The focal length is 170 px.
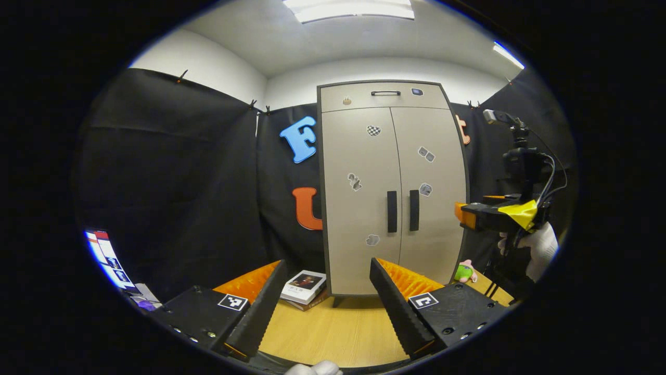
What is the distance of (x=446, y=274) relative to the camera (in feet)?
1.553

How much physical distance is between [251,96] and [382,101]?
4.952 feet

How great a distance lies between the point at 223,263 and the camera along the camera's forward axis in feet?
2.442

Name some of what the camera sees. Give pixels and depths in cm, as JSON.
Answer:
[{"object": "book", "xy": [304, 285], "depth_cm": 72.2}, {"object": "shoe cabinet", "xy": [389, 187], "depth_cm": 53.9}]

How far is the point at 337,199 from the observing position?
568 mm

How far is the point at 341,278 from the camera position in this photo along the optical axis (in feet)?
1.913

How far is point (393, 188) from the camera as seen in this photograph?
53.7 cm

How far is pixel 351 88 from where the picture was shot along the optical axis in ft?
1.823

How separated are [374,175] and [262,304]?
52.6cm

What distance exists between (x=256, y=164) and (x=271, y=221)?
0.491 m

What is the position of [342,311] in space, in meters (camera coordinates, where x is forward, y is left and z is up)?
(0.620, -0.052, -0.687)

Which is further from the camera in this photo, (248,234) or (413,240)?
(248,234)

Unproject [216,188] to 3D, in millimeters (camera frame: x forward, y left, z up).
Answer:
(790, 657, 9)

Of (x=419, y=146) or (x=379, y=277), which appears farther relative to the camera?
(x=419, y=146)

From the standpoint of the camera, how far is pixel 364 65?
128.8cm

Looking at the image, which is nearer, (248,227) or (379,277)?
(379,277)

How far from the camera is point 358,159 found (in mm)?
554

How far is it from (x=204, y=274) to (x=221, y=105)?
1147 millimetres
